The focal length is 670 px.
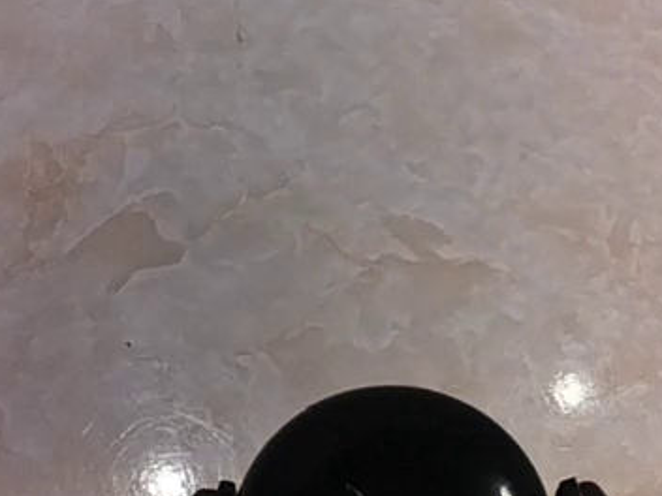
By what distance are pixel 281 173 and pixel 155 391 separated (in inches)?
3.91

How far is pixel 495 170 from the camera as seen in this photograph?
0.285 m

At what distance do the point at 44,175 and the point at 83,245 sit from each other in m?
0.035

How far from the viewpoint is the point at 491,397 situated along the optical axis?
0.239 meters

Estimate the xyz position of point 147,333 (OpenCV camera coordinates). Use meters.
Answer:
(-0.064, 0.030, 0.226)

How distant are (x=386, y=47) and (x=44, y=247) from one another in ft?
0.586

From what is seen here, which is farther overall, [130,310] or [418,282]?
[418,282]

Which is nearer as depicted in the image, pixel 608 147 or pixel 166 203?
pixel 166 203

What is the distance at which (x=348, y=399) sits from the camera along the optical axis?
0.304 ft

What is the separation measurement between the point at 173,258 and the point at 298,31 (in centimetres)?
12.7

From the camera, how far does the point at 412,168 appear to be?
277mm

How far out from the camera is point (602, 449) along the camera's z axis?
0.236 m

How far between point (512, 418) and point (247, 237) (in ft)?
0.394

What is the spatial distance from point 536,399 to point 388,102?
0.142m

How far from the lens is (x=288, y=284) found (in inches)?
9.60

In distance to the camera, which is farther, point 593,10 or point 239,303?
point 593,10

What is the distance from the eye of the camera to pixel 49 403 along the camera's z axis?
0.208 metres

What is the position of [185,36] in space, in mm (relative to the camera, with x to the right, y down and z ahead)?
(-67, -94, 285)

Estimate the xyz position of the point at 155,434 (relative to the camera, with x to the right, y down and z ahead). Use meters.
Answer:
(-0.059, 0.062, 0.211)

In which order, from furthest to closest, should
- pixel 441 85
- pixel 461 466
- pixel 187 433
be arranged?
pixel 441 85 > pixel 187 433 > pixel 461 466

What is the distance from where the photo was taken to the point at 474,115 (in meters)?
0.296

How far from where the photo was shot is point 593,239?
27.9 cm

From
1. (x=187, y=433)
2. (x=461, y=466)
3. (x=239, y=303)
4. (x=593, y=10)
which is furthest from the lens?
(x=593, y=10)
